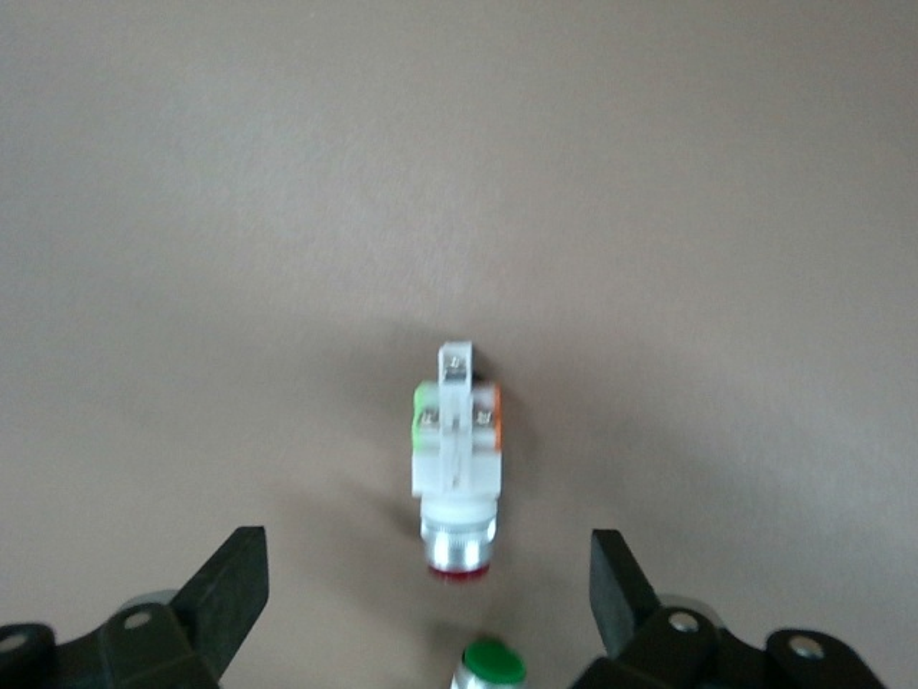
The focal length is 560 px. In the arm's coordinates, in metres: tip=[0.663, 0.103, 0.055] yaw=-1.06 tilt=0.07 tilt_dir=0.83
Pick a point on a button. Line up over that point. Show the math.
Button: at (455, 454)
Going straight down, the gripper lands at: (436, 525)
Error right in the picture ≈ 0.007 m
Error up in the picture ≈ 0.026 m
Picture right, in the arm's axes = (cos(yaw), sin(yaw)) = (cos(-1.06), sin(-1.06)) = (0.489, -0.872)
Picture up, in the arm's axes = (-sin(yaw), cos(yaw)) = (0.872, 0.489)
Move = error right × picture right + error up × picture up = 0.007 × (0.489, -0.872) + 0.026 × (0.872, 0.489) = (0.026, 0.007) m
Goal = tip + move = (0.663, 0.103) + (0.026, 0.007) = (0.689, 0.110) m
Length of the move = √(0.026² + 0.007²) = 0.027 m
Already lined up (within 0.02 m)? 0.027 ≥ 0.02, so no
